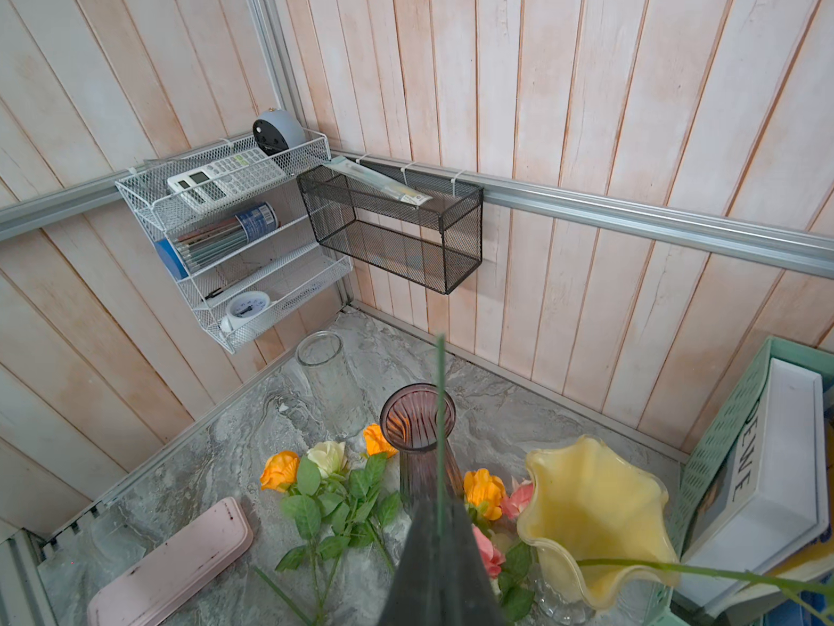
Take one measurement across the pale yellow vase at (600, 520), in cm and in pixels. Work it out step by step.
Physical size ≈ 14.8 cm
Edges: (526, 542), (666, 502)
Size in the image = √((666 − 526)² + (542 − 502)²) = 146 px
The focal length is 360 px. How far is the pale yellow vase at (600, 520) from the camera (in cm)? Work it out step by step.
Depth = focal length × physical size / size in the image = 360 × 14.8 / 146 = 36.5 cm
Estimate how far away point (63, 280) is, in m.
0.54
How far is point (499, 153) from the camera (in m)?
0.56
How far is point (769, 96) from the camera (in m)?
0.37
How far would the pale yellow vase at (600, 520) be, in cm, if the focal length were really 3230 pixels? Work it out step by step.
Depth = focal length × physical size / size in the image = 3230 × 14.8 / 146 = 327.4 cm
